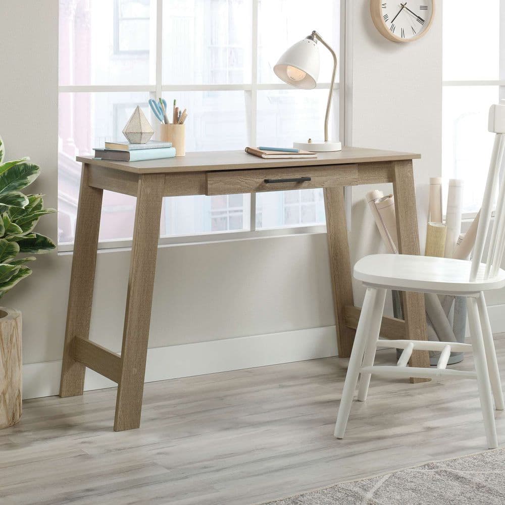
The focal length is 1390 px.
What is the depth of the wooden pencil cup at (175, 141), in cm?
489.2
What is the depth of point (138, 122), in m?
4.605
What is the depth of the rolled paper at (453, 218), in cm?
580.2
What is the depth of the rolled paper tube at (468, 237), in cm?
568.1
